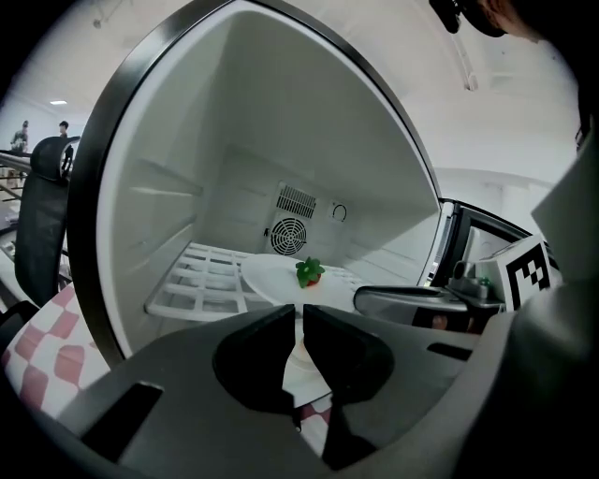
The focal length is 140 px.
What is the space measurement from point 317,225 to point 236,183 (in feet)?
0.64

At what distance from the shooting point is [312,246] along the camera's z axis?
0.33 metres

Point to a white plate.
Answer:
(271,276)

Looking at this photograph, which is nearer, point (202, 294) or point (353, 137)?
point (202, 294)

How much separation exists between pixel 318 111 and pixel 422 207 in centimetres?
24.1

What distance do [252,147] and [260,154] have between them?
0.071ft

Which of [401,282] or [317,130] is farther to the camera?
[401,282]

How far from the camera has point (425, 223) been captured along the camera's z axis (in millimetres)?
218

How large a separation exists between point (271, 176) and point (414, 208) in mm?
278

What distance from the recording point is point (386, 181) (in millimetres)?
187

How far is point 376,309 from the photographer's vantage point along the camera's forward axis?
0.380ft

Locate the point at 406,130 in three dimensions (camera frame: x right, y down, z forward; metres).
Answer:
(0.098, -0.099, 0.091)

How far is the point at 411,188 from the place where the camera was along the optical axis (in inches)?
6.77

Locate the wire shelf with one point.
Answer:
[208, 285]

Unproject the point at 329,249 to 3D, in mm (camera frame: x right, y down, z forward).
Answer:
(81, 28, 364)

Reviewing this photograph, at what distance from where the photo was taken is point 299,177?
0.27 metres

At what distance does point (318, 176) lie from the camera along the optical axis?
0.827ft

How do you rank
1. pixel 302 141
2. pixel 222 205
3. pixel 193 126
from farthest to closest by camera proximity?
pixel 222 205 > pixel 302 141 > pixel 193 126

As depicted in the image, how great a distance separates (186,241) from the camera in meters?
0.16
